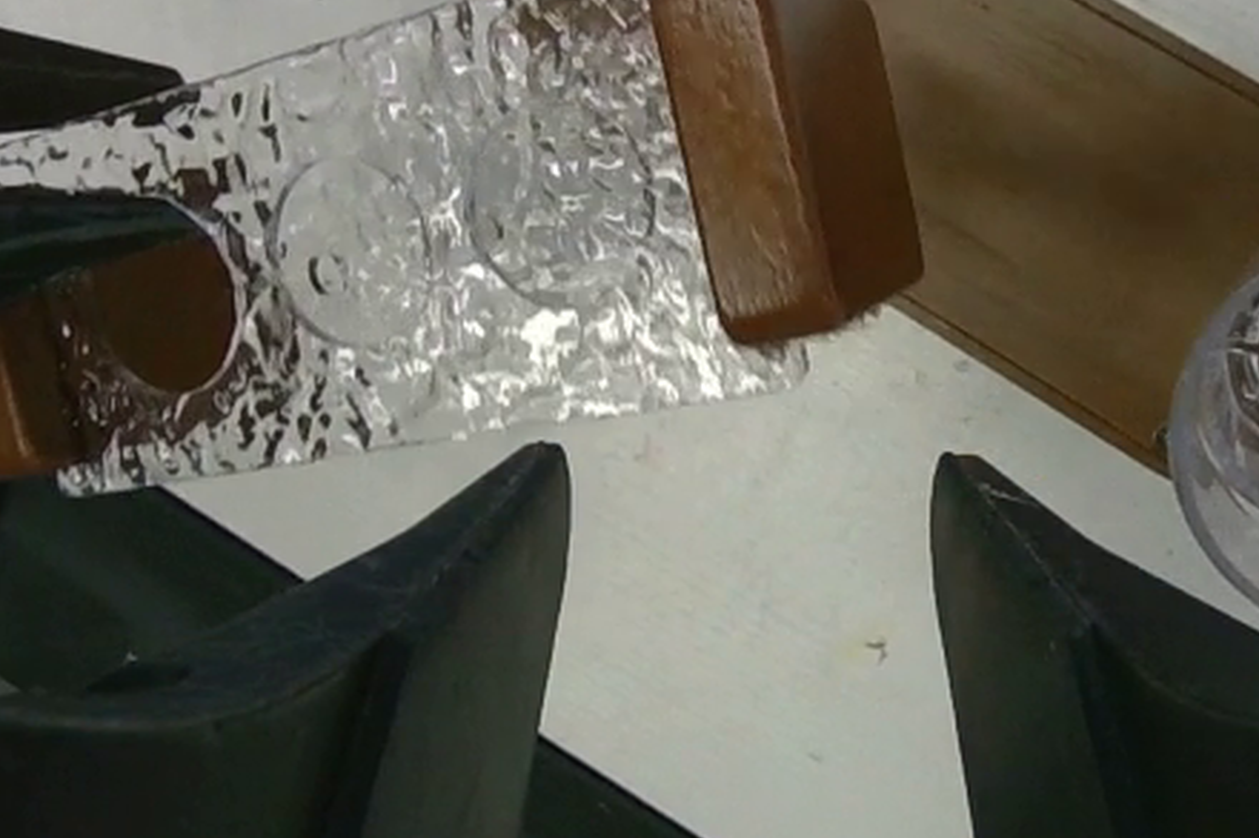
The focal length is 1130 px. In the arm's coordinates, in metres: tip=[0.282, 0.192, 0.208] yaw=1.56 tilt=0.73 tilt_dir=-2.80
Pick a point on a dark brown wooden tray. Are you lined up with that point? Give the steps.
Dark brown wooden tray: at (1105, 178)
Spot straight below the gripper: (943, 285)
Error right in the image: about 0.042 m
Error up in the image: about 0.031 m
Image right, in the arm's axes = (cos(yaw), sin(yaw)) = (cos(1.56), sin(1.56)) = (0.011, 1.000)
Image up, in the arm's axes = (-sin(yaw), cos(yaw)) = (-1.000, 0.011)
Move = error right * image right + error up * image up = 0.042 * (0.011, 1.000) + 0.031 * (-1.000, 0.011) = (-0.031, 0.042) m
Goal = tip + move = (0.282, 0.192) + (-0.031, 0.042) = (0.251, 0.234) m
Length of the move = sqrt((-0.031)^2 + 0.042^2) = 0.052 m
Lined up (within 0.02 m)? 0.052 >= 0.02, so no
